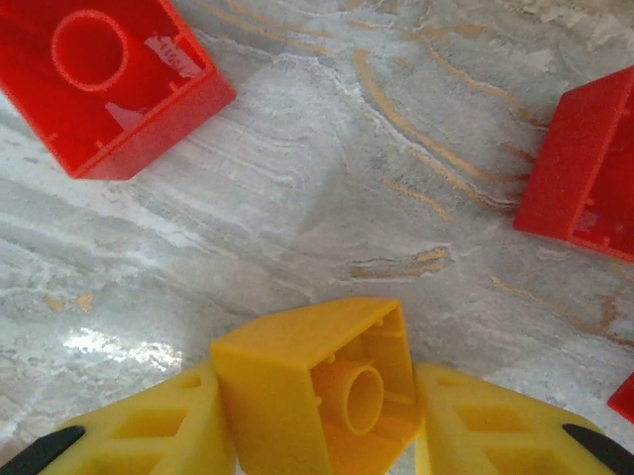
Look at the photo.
The point at (x=410, y=451) to the yellow-orange plastic brick at pixel (x=315, y=391), how far (m)? Just the number. 0.020
How far off is the point at (x=550, y=54) from whoever took this picture (m)? Just the number. 0.087
Measure the overturned red brick at pixel (x=109, y=79) to the grey marbled counter at pixel (x=327, y=179), straight line. (Unit: m) Just the number. 0.047
